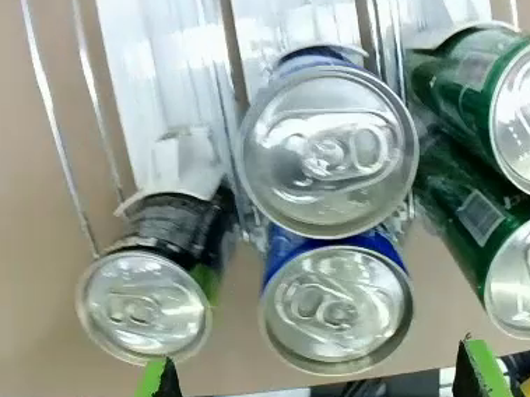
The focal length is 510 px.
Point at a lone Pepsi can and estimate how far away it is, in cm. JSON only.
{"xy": [336, 306], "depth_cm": 16.1}
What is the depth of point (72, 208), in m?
0.304
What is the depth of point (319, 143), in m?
0.139
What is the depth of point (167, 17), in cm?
25.2
